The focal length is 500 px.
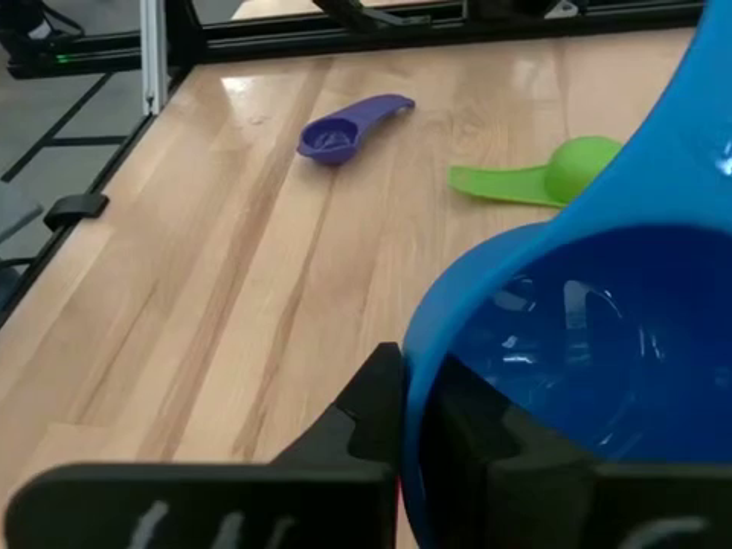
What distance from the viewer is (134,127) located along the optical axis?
0.54 metres

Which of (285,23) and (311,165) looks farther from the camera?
(285,23)

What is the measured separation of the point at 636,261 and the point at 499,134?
343 millimetres

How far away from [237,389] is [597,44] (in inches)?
18.60

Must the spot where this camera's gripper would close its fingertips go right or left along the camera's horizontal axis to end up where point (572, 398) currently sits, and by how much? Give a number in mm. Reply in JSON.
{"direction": "right", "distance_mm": 42}

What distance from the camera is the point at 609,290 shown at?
0.11m

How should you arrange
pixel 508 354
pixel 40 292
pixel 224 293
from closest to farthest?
pixel 508 354 → pixel 224 293 → pixel 40 292

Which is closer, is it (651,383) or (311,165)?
(651,383)

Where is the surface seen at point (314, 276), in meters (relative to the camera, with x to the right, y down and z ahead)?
(-0.036, 0.002, 0.348)

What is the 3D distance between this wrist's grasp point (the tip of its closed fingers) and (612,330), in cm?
5.1

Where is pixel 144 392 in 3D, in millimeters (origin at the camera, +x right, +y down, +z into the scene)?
(-140, 75, 305)

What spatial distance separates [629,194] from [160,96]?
0.58m

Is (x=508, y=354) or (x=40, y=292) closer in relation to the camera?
(x=508, y=354)

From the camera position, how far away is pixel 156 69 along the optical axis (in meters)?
0.55

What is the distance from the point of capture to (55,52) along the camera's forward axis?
66.5cm

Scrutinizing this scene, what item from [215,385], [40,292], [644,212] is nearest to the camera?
[644,212]

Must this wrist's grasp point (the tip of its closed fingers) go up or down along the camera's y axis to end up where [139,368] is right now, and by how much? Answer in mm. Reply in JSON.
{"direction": "down", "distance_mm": 42}

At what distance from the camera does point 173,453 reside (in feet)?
0.91

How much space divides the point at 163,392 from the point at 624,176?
0.967ft

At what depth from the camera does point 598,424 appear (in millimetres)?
117

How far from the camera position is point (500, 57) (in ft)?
1.67

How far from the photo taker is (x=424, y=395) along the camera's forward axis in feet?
0.27

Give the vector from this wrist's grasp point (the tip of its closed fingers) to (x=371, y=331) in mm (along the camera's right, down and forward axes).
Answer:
(-4, 17, 202)

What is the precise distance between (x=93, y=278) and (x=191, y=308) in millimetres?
102

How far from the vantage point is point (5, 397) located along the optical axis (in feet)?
1.04

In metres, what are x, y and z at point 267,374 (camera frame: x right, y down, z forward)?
(-0.061, 0.062, 0.302)

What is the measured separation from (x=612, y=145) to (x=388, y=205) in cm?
16.3
